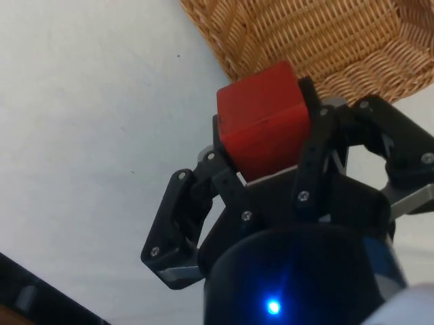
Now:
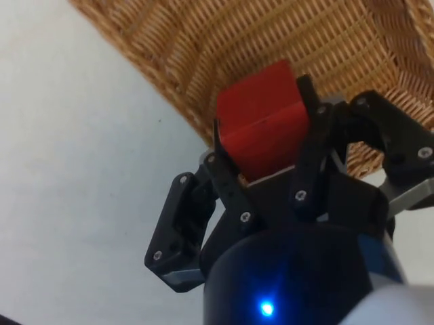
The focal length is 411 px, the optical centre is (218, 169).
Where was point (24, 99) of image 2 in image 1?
[56, 22]
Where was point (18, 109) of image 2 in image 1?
[49, 32]
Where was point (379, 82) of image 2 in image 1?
[382, 31]
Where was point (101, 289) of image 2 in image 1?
[102, 230]
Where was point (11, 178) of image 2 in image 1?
[32, 104]
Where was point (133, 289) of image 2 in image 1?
[133, 233]
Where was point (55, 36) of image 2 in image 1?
out of view
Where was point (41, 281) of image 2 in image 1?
[46, 217]
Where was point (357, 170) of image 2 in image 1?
hidden
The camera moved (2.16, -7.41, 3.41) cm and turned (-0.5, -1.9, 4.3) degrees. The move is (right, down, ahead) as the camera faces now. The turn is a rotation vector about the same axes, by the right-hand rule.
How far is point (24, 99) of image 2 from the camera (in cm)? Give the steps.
Match in image 1: (56, 22)
Lens distortion: small
With the camera's turn undone = (56, 22) rotated by (0.5, 1.9, -4.3) degrees = (61, 32)
Shift in y = 32 - 99 = -67 px
Pixels from centre = 32 - 169 = -137 px
Depth = (focal length * move down - pixels from centre * move ahead) / shift = (411 * (-7.41) - (-137) * 3.41) / (-67) = (-3045.51 - (-467.17)) / (-67) = -2578.34 / (-67) = 38.5 cm
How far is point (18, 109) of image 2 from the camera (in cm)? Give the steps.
Match in image 1: (49, 32)
Lens distortion: small
With the camera's turn undone = (49, 32) rotated by (0.5, 1.9, -4.3) degrees = (55, 42)
Shift in y = 42 - 109 = -67 px
Pixels from centre = 42 - 169 = -127 px
Depth = (focal length * move down - pixels from centre * move ahead) / shift = (411 * (-7.41) - (-127) * 3.41) / (-67) = (-3045.51 - (-433.07)) / (-67) = -2612.44 / (-67) = 39.0 cm
